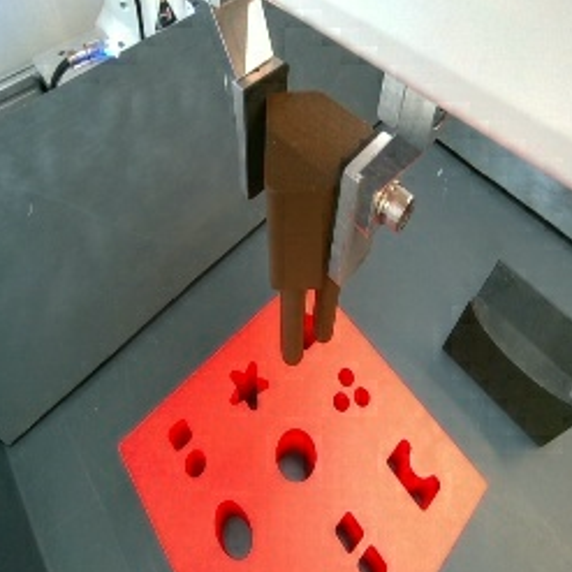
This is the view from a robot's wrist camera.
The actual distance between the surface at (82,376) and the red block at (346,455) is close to 28.3 cm.
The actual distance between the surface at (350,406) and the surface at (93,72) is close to 33.4 cm.
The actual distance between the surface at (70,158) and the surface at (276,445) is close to 27.3 cm.
